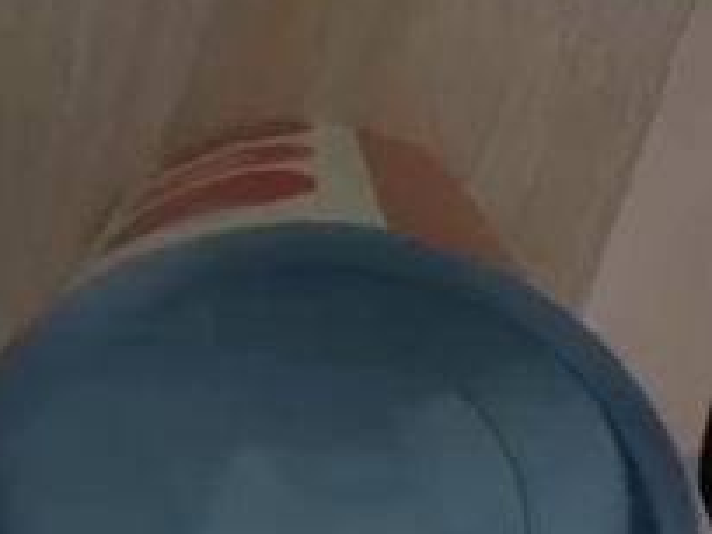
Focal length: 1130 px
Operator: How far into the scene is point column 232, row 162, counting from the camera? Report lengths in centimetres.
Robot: 12.2 cm from the camera.
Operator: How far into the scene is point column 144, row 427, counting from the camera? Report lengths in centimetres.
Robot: Depth: 9.2 cm.
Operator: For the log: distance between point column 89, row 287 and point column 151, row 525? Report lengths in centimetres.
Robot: Just about 2.3 cm.
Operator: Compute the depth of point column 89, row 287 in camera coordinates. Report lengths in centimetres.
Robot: I'd say 8.5 cm.
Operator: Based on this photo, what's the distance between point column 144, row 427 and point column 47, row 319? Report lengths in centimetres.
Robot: 1.3 cm or so.
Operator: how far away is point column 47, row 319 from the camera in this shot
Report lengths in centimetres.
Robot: 8.5 cm.
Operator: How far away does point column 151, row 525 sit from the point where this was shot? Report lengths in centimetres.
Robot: Roughly 9.5 cm from the viewpoint.
